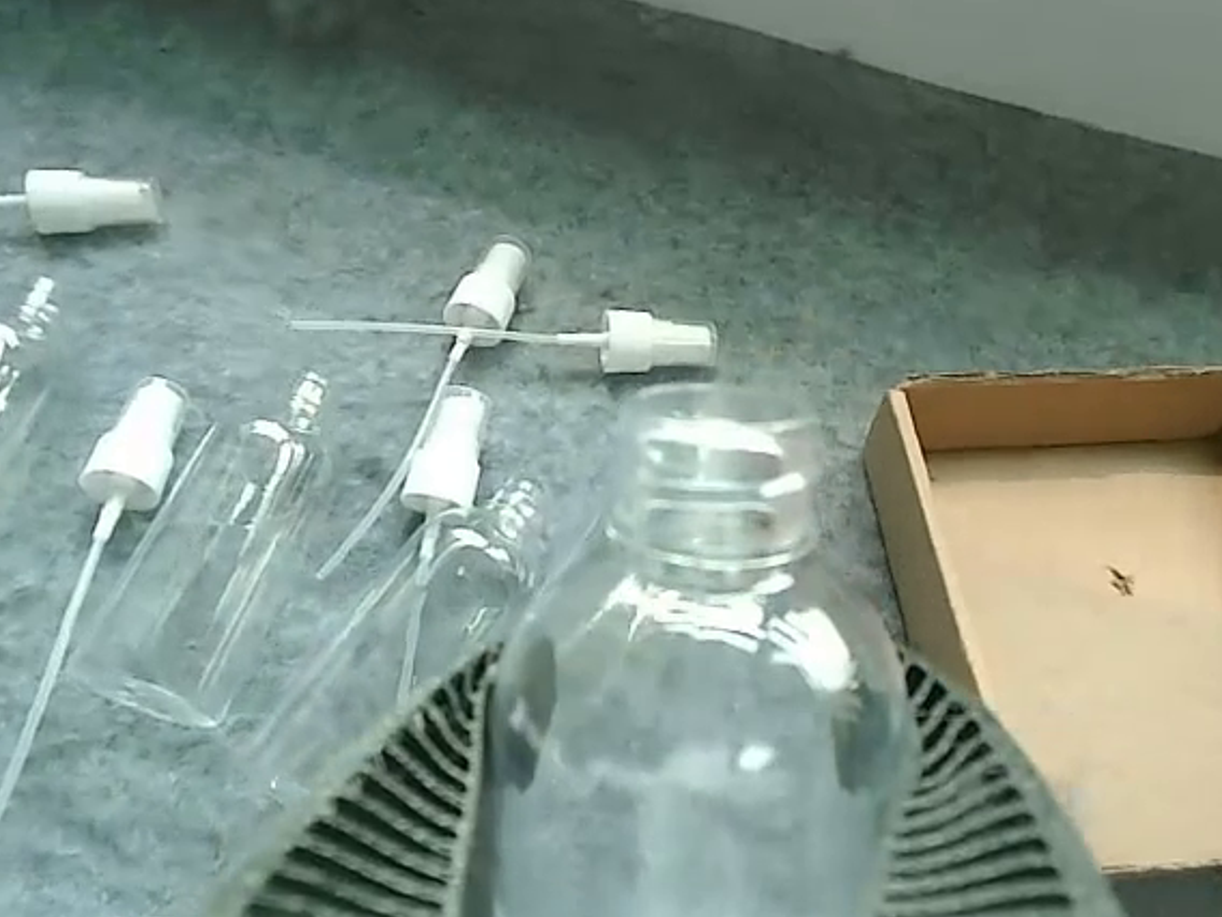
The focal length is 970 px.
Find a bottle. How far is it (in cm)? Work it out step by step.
Position in the image: (173, 651)
Edge pixels: (142, 710), (324, 389)
Size in pixels = √((324 − 142)² + (710 − 389)²) = 369 px
True size ≈ 11.4 cm
Depth = focal length × true size / size in pixels = 970 × 11.4 / 369 = 30.0 cm
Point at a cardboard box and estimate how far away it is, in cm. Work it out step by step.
Position in the image: (1115, 543)
Edge pixels: (1100, 375), (1119, 870)
Size in pixels = √((1119 − 1100)² + (870 − 375)²) = 495 px
True size ≈ 15.8 cm
Depth = focal length × true size / size in pixels = 970 × 15.8 / 495 = 31.0 cm
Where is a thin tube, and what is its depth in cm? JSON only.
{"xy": [110, 511], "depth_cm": 30.0}
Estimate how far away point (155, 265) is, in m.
0.349
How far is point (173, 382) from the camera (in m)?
0.323
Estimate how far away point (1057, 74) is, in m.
0.460
